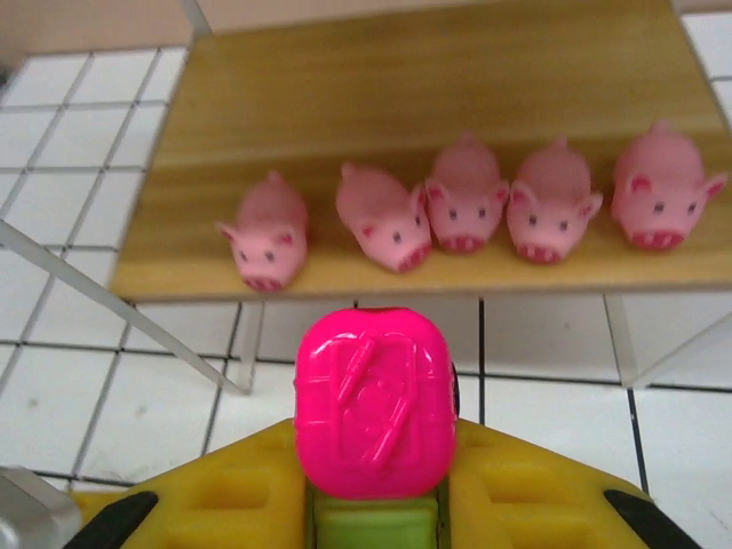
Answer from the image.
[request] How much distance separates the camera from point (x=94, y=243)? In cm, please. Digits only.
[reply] 44.2
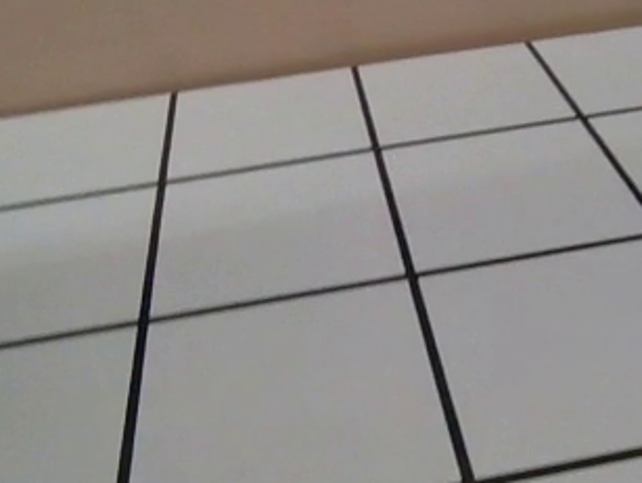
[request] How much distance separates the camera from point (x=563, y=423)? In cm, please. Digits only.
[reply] 24.0
